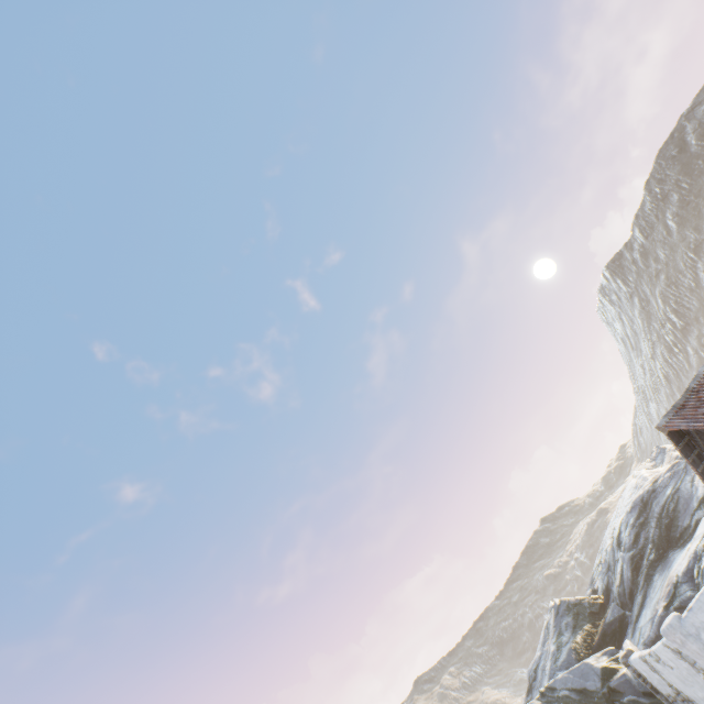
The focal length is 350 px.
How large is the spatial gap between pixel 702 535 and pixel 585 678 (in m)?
9.28

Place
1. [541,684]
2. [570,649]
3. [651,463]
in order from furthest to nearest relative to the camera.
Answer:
1. [651,463]
2. [541,684]
3. [570,649]

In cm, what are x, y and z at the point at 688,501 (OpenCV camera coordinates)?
(2069, 918, 2167)

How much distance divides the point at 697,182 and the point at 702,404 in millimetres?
102615

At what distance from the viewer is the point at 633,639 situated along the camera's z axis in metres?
19.9

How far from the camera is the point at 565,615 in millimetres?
24000

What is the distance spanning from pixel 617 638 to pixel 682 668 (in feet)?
42.7

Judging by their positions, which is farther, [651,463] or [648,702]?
[651,463]

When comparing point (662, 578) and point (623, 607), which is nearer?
point (662, 578)

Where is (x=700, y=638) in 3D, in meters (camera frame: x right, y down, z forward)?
(10.56, 8.69, 10.68)

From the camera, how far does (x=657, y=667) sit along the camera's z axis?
13.0m

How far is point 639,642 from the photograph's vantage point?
1881cm

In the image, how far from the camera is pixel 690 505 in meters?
21.3

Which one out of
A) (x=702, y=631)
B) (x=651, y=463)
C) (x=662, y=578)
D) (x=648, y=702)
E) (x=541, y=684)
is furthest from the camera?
(x=651, y=463)

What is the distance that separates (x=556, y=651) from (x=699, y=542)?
11.2m

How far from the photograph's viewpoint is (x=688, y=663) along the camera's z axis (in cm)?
1117

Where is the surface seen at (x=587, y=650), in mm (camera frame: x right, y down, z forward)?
(14496, 18347, 21625)

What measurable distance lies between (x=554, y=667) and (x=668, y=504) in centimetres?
1244

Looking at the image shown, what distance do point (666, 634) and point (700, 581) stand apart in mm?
7522

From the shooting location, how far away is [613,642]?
21.3 metres

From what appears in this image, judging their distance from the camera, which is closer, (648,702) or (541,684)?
(648,702)

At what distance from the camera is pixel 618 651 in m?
18.2

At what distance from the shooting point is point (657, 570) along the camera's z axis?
21.1 meters
